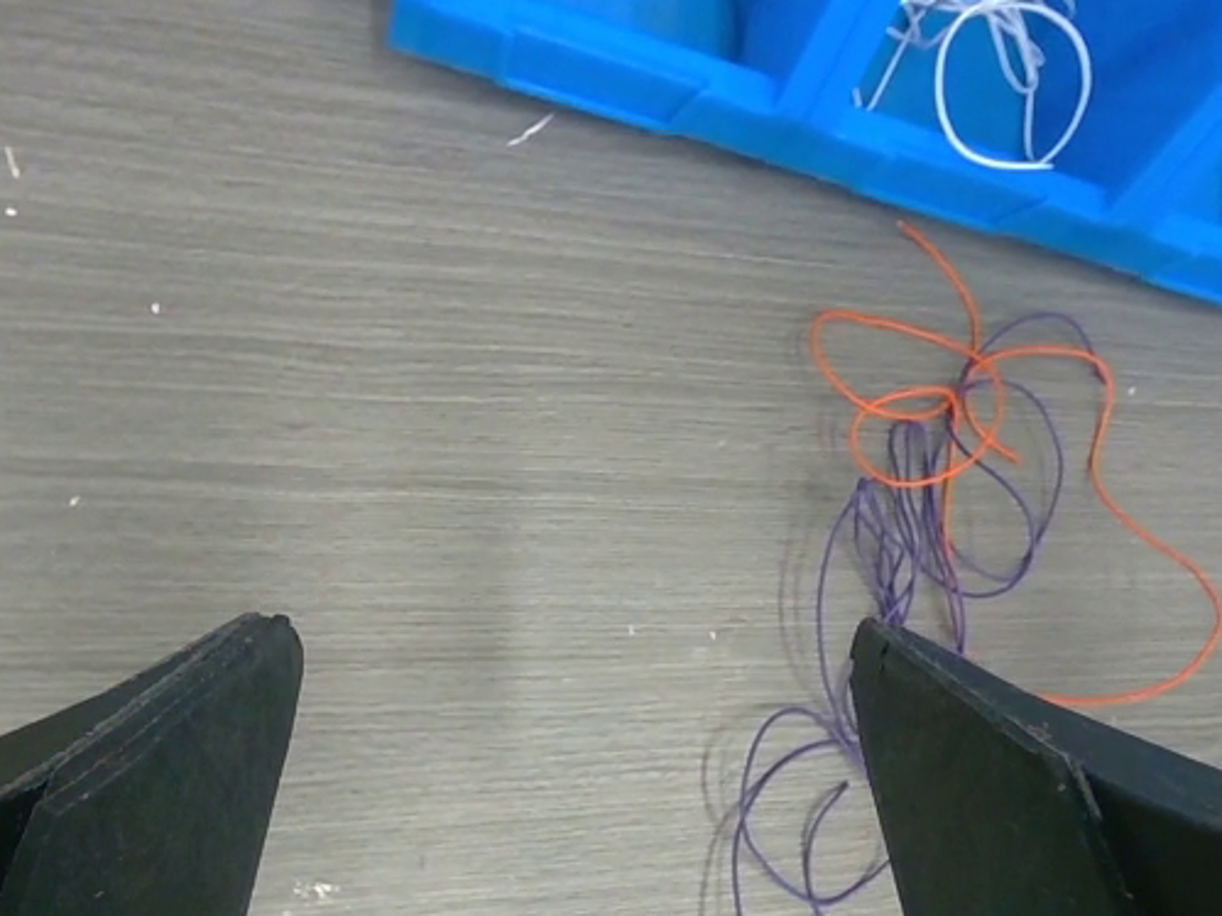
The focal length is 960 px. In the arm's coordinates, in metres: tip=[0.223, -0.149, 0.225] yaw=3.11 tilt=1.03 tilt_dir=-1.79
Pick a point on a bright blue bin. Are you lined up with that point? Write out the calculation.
Bright blue bin: pixel (1166, 184)
Where the gripper would land, going straight down: (407, 654)
Offset right in the picture ≈ 0.285 m
Offset up in the picture ≈ 0.184 m
Picture right, in the arm's axes = (cos(yaw), sin(yaw)) = (cos(3.11), sin(3.11)) = (-1.000, 0.032)
Picture up, in the arm's axes = (-sin(yaw), cos(yaw)) = (-0.032, -1.000)
Move = offset right × picture right + offset up × picture up = 0.285 × (-1.000, 0.032) + 0.184 × (-0.032, -1.000) = (-0.291, -0.175) m
Goal = tip + move = (0.223, -0.149) + (-0.291, -0.175) = (-0.068, -0.324) m
Length of the move = √((-0.291)² + (-0.175)²) = 0.340 m
Lined up (within 0.02 m)? 0.340 ≥ 0.02, so no
